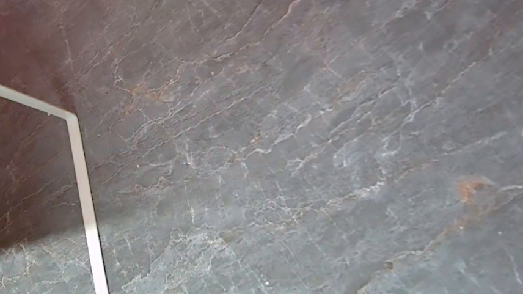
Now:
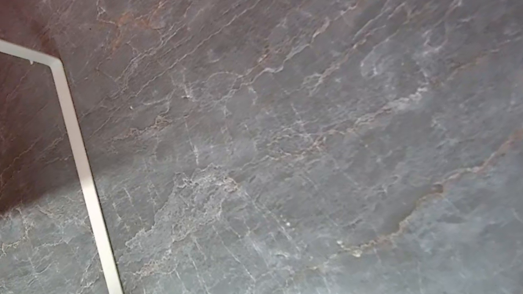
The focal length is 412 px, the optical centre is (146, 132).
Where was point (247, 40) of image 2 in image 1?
[242, 123]
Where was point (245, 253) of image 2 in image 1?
out of view
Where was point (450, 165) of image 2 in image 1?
[399, 247]
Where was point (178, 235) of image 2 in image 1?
[170, 283]
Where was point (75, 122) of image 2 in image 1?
[85, 173]
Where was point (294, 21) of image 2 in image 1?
[282, 113]
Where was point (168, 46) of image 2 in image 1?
[175, 118]
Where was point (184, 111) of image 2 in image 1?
[185, 175]
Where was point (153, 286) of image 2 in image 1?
out of view
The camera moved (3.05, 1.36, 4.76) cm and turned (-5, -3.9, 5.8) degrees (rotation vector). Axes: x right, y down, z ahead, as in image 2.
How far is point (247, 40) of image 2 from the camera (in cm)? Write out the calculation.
Match in image 1: (242, 123)
Lens distortion: small, but non-square pixels can throw off triangulation
Depth ≈ 28.2 cm
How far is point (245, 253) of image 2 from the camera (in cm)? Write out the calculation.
Match in image 1: out of view, so can't triangulate
Depth ≈ 27.6 cm
